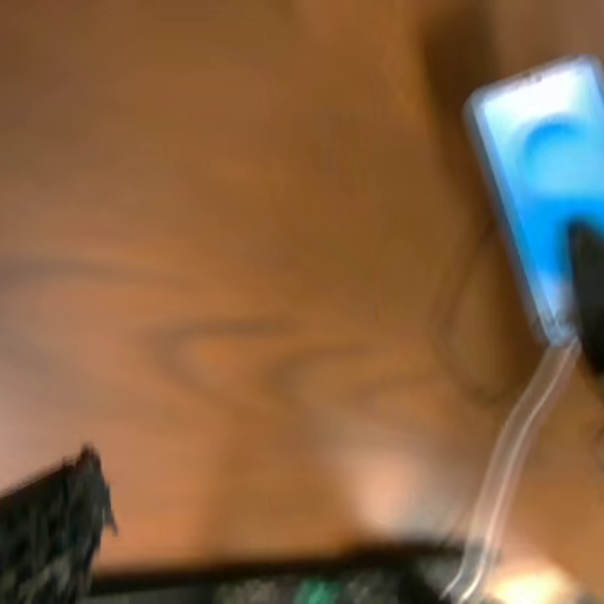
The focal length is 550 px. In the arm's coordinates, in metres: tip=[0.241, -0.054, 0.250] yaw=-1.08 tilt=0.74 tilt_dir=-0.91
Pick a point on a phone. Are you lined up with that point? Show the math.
Phone: at (544, 126)
Where the gripper would land, going straight down: (35, 237)
Error right in the picture: about 0.238 m
Error up in the picture: about 0.055 m
Picture right, in the arm's axes = (cos(yaw), sin(yaw)) = (cos(-1.08), sin(-1.08)) = (0.471, -0.882)
Picture up, in the arm's axes = (-sin(yaw), cos(yaw)) = (0.882, 0.471)
Move = error right * picture right + error up * picture up = 0.238 * (0.471, -0.882) + 0.055 * (0.882, 0.471) = (0.161, -0.184) m
Goal = tip + move = (0.241, -0.054) + (0.161, -0.184) = (0.402, -0.238) m
Length of the move = sqrt(0.161^2 + (-0.184)^2) = 0.244 m
Lined up (within 0.02 m)? 0.244 >= 0.02, so no
